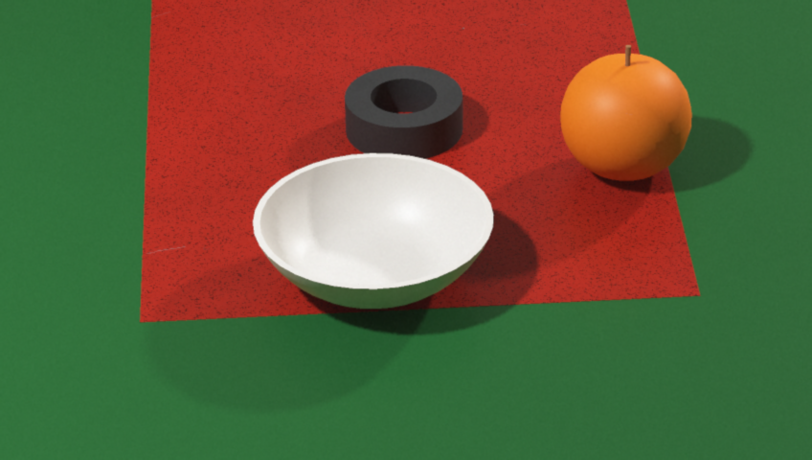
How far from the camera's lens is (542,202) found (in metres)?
1.273

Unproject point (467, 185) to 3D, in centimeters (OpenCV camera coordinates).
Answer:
(2.8, -2.0, 123.3)

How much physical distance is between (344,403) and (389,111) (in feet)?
0.750

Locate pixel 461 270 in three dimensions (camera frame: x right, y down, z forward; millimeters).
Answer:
(24, 18, 1186)

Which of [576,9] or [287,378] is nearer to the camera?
[287,378]

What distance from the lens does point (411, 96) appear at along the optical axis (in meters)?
1.335

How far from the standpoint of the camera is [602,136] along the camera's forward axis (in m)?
1.255

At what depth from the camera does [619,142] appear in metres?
1.253

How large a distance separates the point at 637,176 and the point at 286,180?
6.46 inches

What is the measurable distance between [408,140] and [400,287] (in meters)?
0.144

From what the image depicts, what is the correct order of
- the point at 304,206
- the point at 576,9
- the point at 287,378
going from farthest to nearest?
the point at 576,9, the point at 304,206, the point at 287,378

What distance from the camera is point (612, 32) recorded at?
1401 millimetres

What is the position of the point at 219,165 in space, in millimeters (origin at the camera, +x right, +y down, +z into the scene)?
(-89, -31, 1304)

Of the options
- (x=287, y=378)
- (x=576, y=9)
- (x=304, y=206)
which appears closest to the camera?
(x=287, y=378)

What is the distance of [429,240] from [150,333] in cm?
13.6

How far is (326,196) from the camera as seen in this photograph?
4.099 ft

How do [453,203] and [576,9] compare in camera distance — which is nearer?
[453,203]

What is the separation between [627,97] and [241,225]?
186mm

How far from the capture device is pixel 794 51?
138.2cm

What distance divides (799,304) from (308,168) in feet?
0.751

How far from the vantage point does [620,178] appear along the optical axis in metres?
1.273

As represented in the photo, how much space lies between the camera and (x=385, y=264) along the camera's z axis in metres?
1.227
